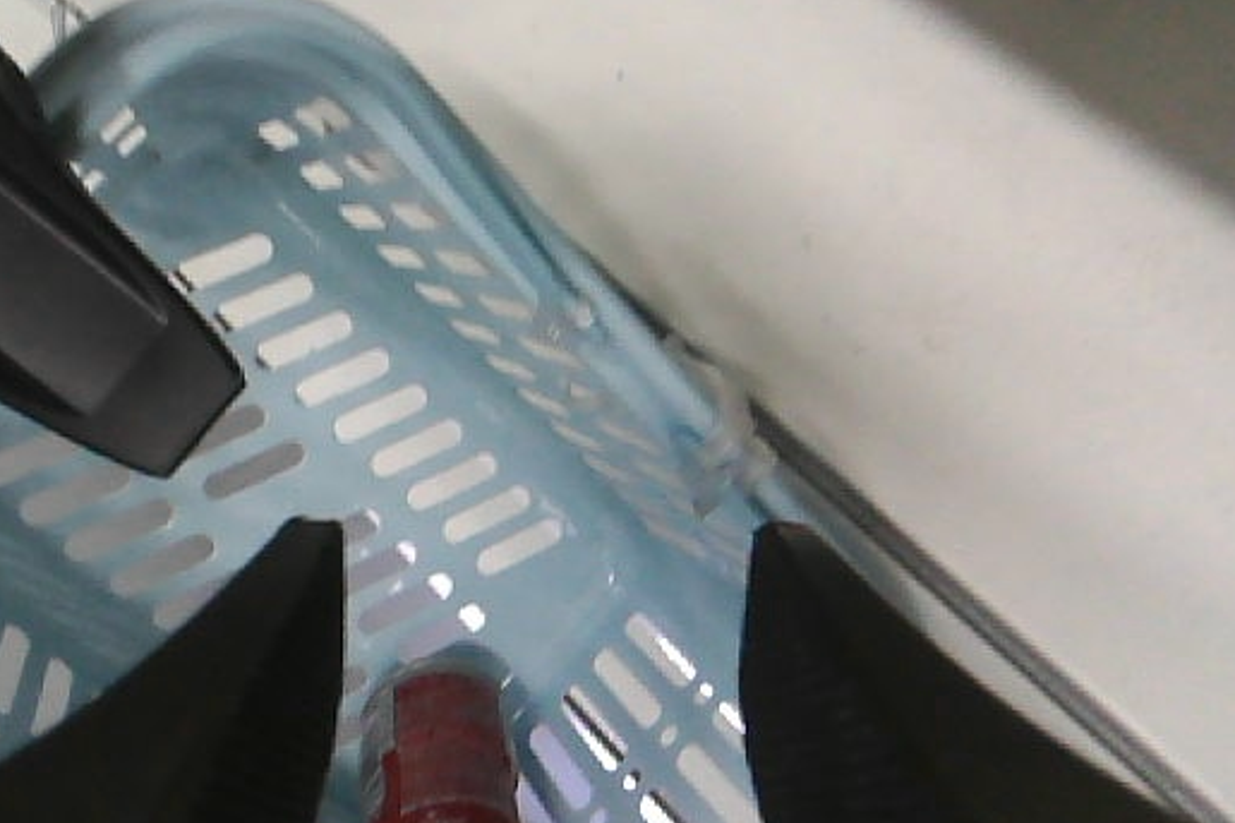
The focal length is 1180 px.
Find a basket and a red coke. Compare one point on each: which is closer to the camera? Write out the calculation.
Basket: pixel (384, 399), depth ≈ 39.8 cm
Red coke: pixel (444, 793), depth ≈ 33.4 cm
Compare the depths: 33.4 < 39.8
Closer: red coke
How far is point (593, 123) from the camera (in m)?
0.392
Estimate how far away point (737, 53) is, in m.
0.402
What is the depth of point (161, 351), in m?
0.186
